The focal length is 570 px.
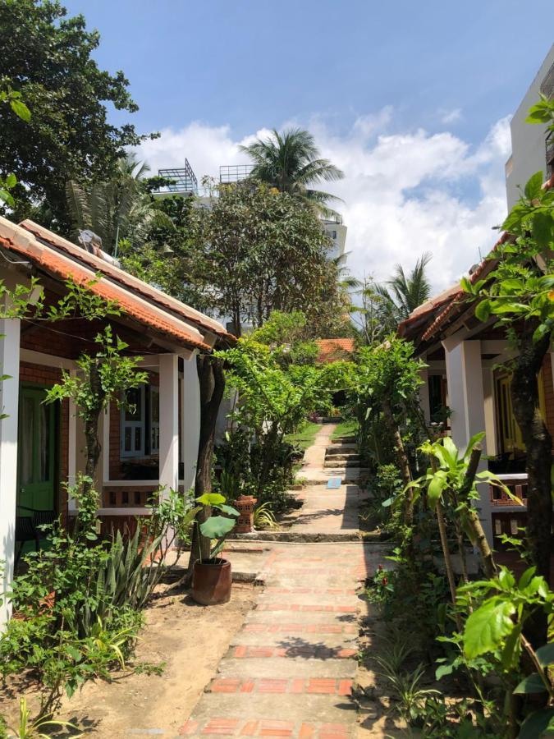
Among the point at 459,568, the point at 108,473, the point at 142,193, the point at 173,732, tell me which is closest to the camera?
the point at 173,732

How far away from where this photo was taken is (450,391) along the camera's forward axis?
8.25 meters

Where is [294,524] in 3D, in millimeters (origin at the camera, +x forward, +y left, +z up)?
(9500, -285, -2559)

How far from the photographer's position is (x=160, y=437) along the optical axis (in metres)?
7.81

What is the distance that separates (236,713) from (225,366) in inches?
319

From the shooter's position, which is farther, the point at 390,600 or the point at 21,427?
the point at 21,427

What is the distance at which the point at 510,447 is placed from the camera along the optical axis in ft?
40.1

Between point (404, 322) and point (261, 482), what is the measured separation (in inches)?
146

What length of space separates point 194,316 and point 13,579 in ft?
17.7

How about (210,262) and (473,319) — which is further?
(210,262)

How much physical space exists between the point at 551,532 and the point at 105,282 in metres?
6.70

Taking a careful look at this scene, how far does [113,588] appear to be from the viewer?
15.3 feet

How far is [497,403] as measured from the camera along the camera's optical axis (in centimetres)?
1279

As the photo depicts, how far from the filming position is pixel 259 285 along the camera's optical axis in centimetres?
1792

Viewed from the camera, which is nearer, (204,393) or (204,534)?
(204,534)

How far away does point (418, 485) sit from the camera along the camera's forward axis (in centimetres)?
306

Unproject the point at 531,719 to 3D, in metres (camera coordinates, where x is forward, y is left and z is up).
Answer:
(2.05, -0.91, -1.25)

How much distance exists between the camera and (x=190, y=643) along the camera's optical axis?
4.90 m

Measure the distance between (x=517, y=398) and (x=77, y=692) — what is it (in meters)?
3.47

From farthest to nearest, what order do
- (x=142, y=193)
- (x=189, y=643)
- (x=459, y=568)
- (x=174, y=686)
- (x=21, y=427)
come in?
(x=142, y=193) > (x=21, y=427) > (x=459, y=568) > (x=189, y=643) > (x=174, y=686)

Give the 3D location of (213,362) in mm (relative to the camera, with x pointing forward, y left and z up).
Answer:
(6727, 740, 82)

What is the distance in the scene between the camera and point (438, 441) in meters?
3.33

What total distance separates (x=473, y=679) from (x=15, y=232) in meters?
4.43
